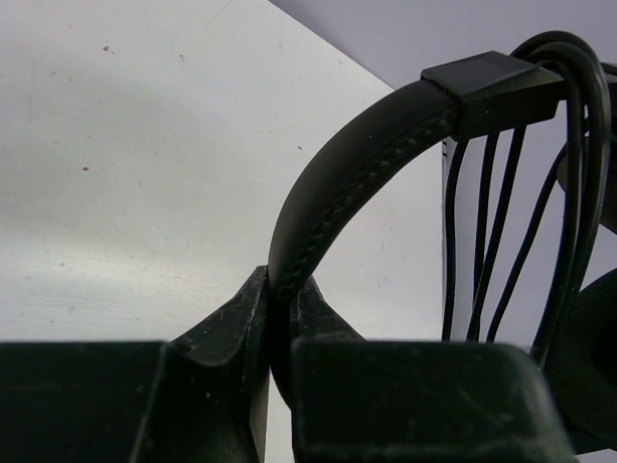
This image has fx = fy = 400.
### How far is the headband at 331,174 from me, looking through this camera?
roughly 10.0 cm

### Say which is nearer to the lens: point 191,41 or point 361,314.
point 191,41

### does the camera sit more than 20 cm from point 174,152
Reply YES or NO.
YES

### Between the headband at 331,174 and point 89,142, how far is it?
roughly 40.7 cm

### Under 72 cm from the camera, point 89,142? Reply YES or NO.
YES

### Is distance camera to point 84,193 smaller than 30 cm? Reply YES or NO.
NO

### Would point 253,209 be farther from the viewpoint than point 210,440? Reply YES or NO.
YES

